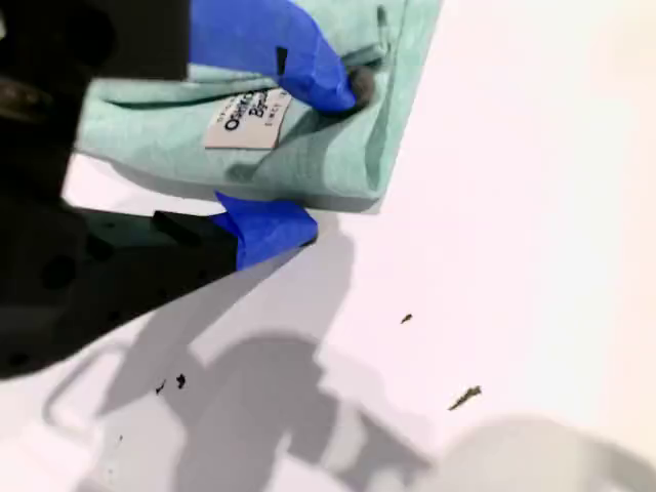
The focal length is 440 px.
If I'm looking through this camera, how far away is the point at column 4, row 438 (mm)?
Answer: 143 millimetres
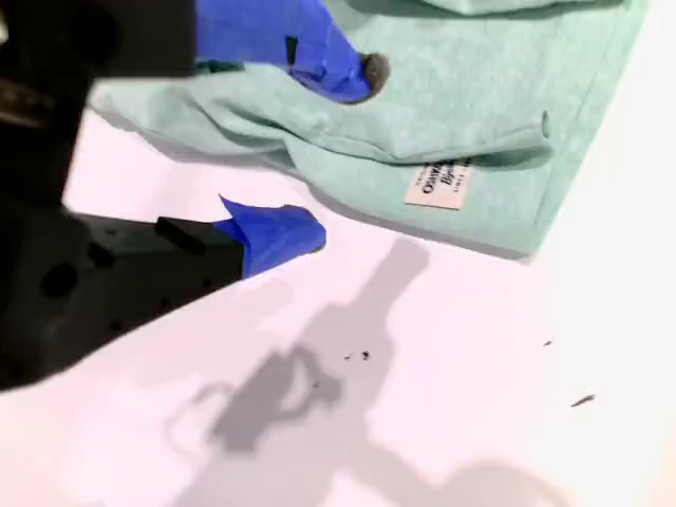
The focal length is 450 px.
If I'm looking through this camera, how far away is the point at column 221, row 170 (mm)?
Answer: 211 millimetres
